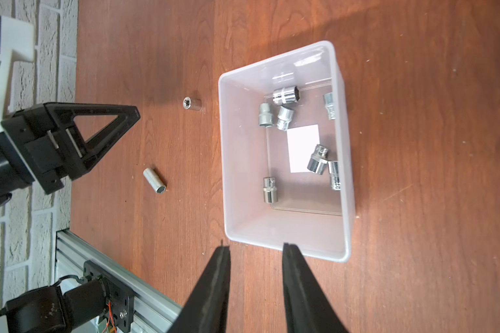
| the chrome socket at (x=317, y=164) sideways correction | Right by 5.8 centimeters. |
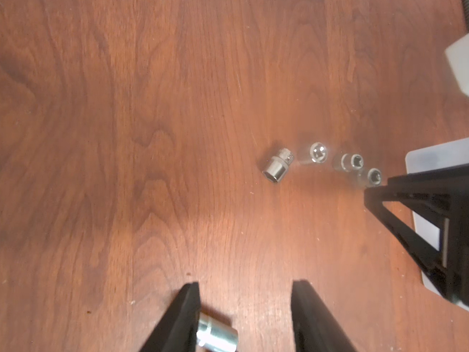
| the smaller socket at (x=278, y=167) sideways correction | Right by 2.4 centimeters. |
